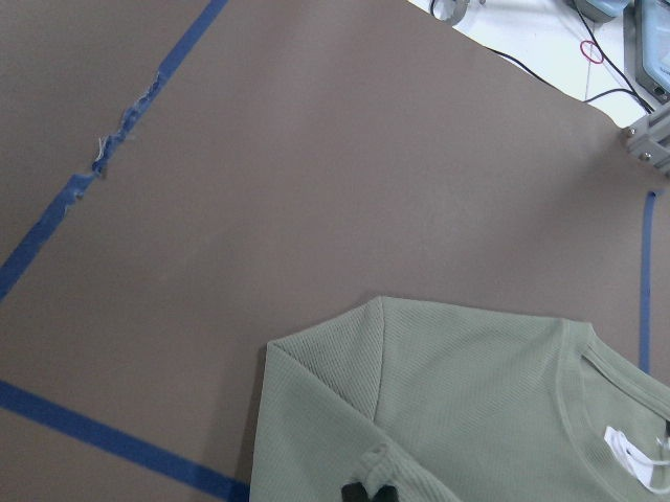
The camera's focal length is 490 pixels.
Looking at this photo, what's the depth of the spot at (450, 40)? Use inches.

approximately 16.8 in

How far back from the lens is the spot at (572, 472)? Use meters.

approximately 0.305 m

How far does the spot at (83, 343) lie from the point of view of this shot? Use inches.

approximately 9.5 in

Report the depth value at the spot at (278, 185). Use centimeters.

approximately 31.4 cm

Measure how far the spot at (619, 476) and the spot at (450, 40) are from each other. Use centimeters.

approximately 36.2 cm

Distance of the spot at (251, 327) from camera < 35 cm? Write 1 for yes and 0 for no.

1

